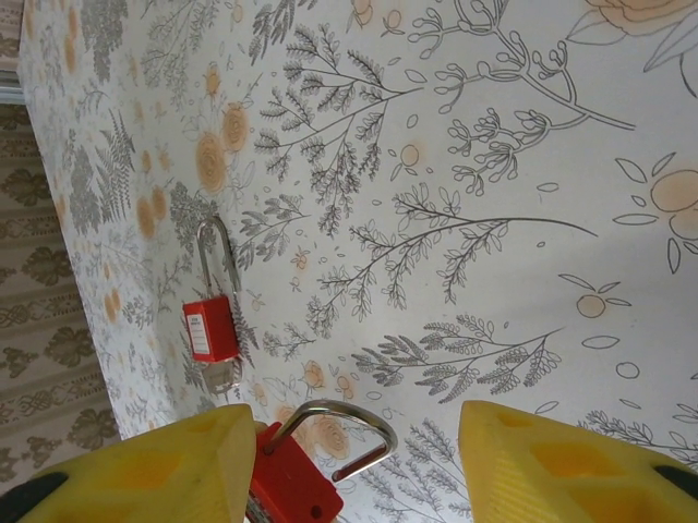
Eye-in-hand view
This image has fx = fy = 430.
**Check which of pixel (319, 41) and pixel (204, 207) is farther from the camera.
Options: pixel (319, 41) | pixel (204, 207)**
pixel (204, 207)

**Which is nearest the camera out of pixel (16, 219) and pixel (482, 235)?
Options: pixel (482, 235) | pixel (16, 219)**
pixel (482, 235)

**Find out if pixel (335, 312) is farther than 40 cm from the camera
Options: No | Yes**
No

